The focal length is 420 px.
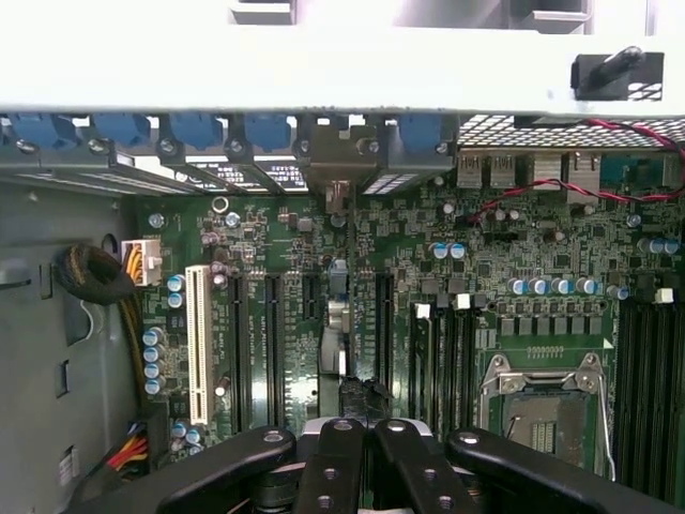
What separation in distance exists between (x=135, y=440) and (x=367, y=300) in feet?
0.461

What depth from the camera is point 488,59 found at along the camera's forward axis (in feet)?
0.277

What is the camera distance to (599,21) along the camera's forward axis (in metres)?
0.253

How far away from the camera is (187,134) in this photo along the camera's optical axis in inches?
4.45

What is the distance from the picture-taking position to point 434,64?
0.275 ft

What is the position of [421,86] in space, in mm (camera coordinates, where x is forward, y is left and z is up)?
(84, -16, 35)

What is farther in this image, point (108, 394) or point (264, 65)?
point (108, 394)

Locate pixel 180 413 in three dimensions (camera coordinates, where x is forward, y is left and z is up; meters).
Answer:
(0.238, 0.092, -0.086)

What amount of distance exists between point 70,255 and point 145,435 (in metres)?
0.104

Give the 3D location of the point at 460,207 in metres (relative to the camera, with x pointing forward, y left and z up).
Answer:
(0.235, -0.066, 0.030)

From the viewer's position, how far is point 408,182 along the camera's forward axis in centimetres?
17.3

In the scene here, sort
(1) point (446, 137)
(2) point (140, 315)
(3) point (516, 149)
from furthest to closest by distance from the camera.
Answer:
(2) point (140, 315)
(3) point (516, 149)
(1) point (446, 137)

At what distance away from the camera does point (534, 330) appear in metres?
0.243

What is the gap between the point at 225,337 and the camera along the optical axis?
238 mm

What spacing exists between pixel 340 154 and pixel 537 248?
0.162 meters

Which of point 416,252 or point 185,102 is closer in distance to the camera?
point 185,102

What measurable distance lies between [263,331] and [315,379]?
0.041 m

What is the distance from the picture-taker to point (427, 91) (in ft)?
0.276

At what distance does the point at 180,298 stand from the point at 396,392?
0.435ft

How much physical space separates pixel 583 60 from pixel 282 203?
0.171m

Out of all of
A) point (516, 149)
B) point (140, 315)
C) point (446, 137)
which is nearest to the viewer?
point (446, 137)

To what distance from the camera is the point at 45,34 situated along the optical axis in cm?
8.0

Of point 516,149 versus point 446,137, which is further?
point 516,149
